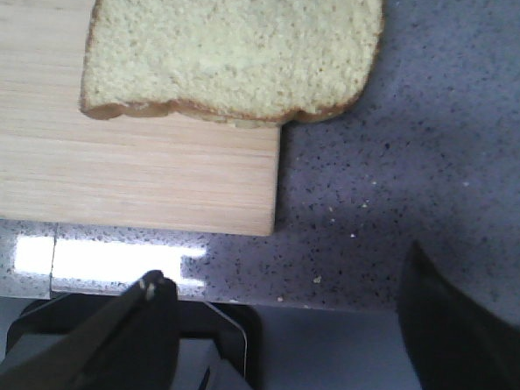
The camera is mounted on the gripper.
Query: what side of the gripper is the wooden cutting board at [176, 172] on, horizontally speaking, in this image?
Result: left
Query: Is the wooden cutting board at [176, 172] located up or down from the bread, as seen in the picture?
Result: down
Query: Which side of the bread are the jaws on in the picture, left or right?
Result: right
